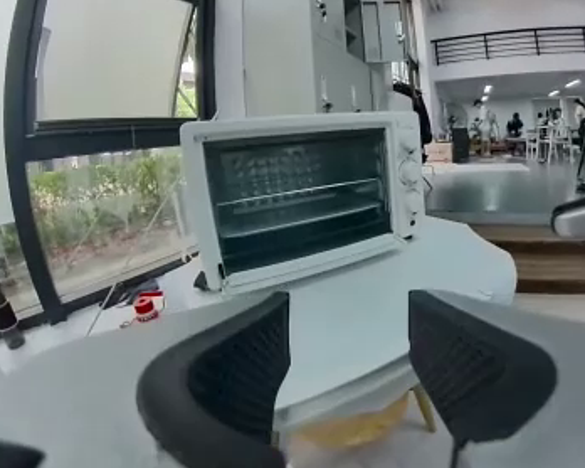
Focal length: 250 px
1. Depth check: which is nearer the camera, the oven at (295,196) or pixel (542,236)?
The oven at (295,196)
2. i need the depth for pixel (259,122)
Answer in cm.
~35.6 centimeters
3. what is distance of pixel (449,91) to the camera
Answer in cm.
~531.2 centimeters
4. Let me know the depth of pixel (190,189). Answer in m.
~0.366 meters
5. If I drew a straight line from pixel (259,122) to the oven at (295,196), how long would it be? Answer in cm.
~14.2 centimeters
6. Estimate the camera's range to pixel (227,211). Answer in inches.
~16.5 inches
